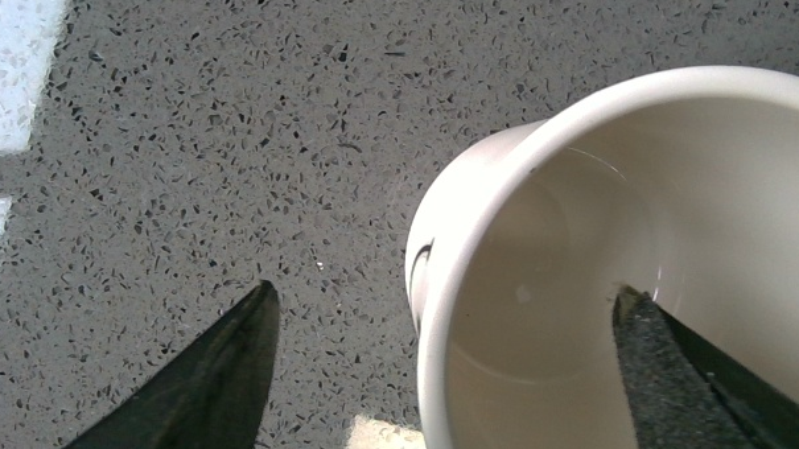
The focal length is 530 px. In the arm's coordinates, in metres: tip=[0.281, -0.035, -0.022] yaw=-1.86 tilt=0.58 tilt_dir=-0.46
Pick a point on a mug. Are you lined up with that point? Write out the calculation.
Mug: at (519, 275)
Where the gripper would land: (398, 268)
Gap right in the picture ≈ 0.038 m
Gap up in the picture ≈ -0.001 m
Picture right, in the arm's axes = (cos(yaw), sin(yaw)) = (cos(-1.86), sin(-1.86)) = (-0.285, -0.958)
Picture up, in the arm's axes = (-sin(yaw), cos(yaw)) = (0.958, -0.285)
Move = gap right × picture right + gap up × picture up = 0.038 × (-0.285, -0.958) + (-0.001) × (0.958, -0.285) = (-0.012, -0.036) m
New position = tip + move = (0.281, -0.035) + (-0.012, -0.036) = (0.269, -0.071) m
Distance to move = √((-0.012)² + (-0.036)²) = 0.038 m
Lined up (within 0.02 m)? 0.038 ≥ 0.02, so no
